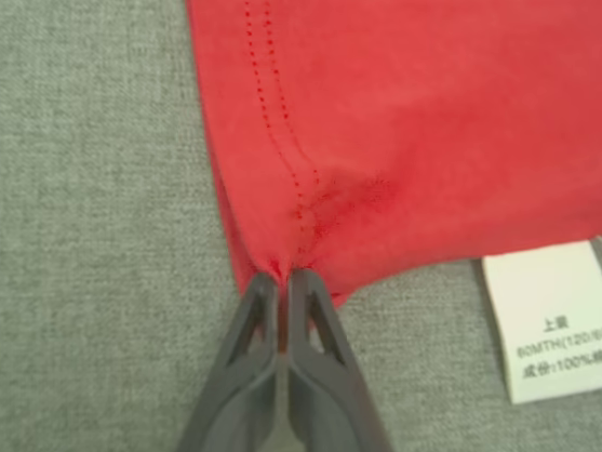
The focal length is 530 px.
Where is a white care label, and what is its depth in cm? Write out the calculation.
Position in the image: (549, 288)
Opposite edges: (541, 249), (571, 394)
Size in the image = sqrt((571 - 541)^2 + (394 - 249)^2) = 148 px
True size: about 3.2 cm
Depth = focal length * true size / size in the image = 530 * 3.2 / 148 = 11.5 cm
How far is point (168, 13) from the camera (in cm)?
12.2
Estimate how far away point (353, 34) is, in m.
0.126
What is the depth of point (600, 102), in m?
0.131
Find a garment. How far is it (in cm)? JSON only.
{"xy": [539, 53], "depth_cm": 13.4}
